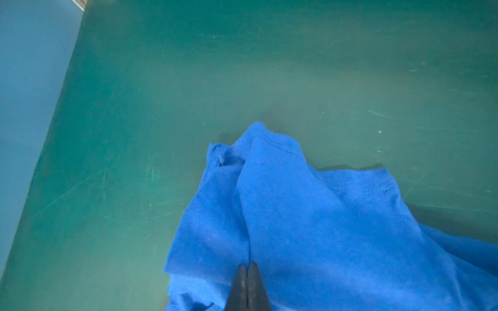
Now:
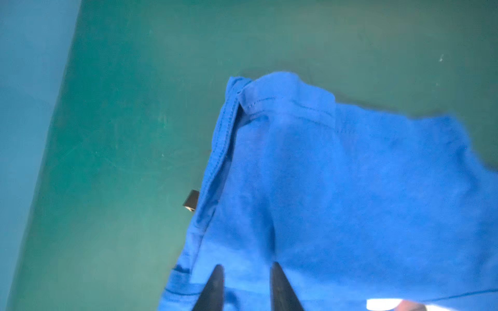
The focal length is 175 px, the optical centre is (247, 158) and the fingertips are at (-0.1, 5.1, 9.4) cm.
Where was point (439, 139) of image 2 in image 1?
[379, 187]
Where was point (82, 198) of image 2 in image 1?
[66, 246]
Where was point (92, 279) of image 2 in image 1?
out of view
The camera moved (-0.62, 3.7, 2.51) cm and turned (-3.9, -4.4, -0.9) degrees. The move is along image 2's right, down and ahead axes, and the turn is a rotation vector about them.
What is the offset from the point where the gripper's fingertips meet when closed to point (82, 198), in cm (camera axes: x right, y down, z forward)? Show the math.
Match in image 1: (66, 246)
Lens distortion: small, but non-square pixels can throw off triangulation
Estimated depth ≈ 20.7 cm
Right of the camera ≈ -19.7 cm
Down from the camera ≈ 4.4 cm
From the fingertips = (right, down, depth) - fingertips = (-19.7, 4.4, 20.7) - (-0.1, 5.1, 9.4) = (-19.6, -0.7, 11.3) cm
Between the fingers? no
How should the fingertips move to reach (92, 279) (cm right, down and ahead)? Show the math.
Match in image 1: out of view, so can't triangulate
Estimated depth ≈ 19.3 cm
Right of the camera ≈ -17.2 cm
Down from the camera ≈ 12.5 cm
From the fingertips = (right, down, depth) - fingertips = (-17.2, 12.5, 19.3) - (-0.1, 5.1, 9.4) = (-17.1, 7.4, 9.9) cm
Between the fingers? no
